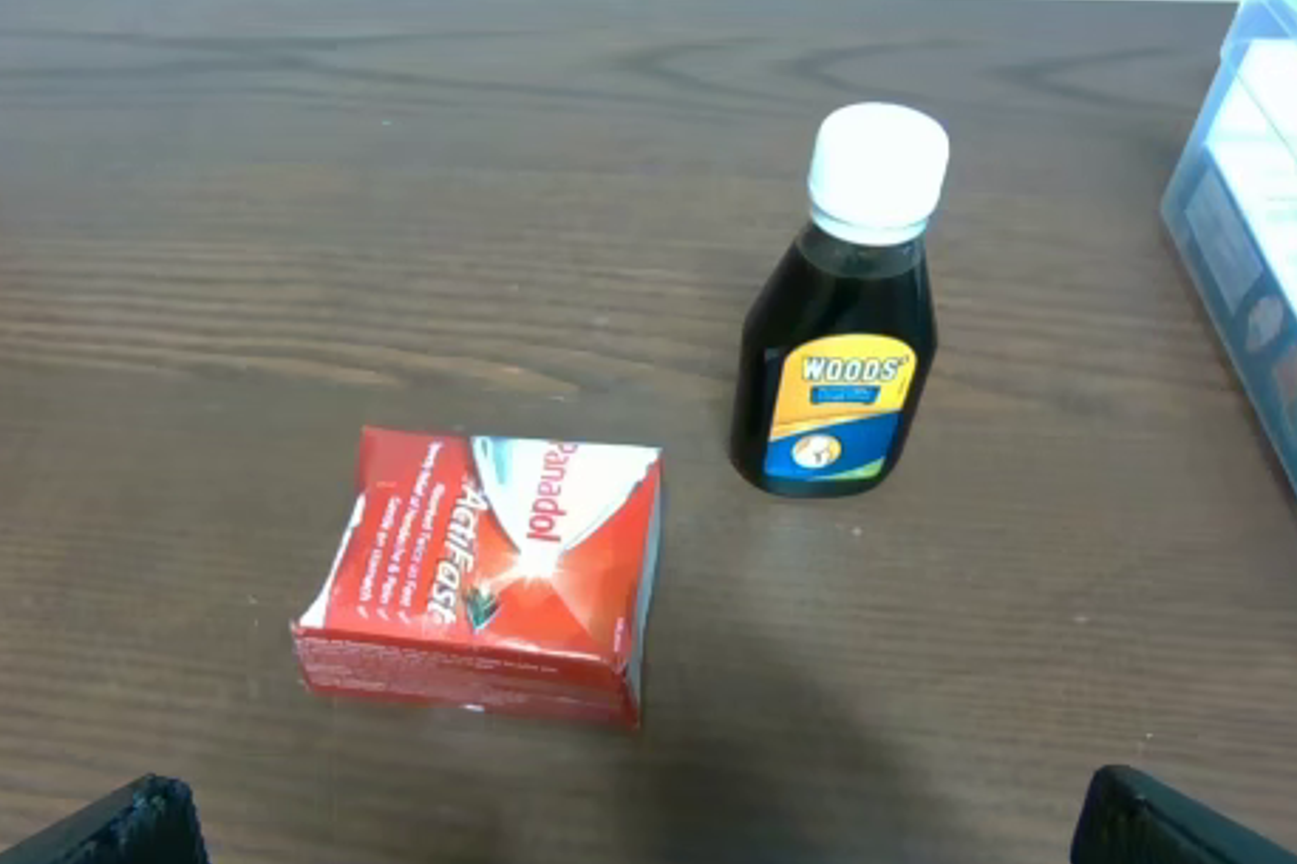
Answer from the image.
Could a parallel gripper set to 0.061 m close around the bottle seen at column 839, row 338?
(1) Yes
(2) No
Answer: 1
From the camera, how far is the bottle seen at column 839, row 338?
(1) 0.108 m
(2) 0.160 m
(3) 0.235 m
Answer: 3
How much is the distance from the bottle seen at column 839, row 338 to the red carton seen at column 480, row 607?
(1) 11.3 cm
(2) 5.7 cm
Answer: 1
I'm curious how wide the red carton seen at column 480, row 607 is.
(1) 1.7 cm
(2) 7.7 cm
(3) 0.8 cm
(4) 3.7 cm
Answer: 2
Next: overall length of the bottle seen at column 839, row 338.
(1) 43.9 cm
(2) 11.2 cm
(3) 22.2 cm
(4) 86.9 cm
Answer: 2
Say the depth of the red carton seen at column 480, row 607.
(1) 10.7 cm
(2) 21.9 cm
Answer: 2
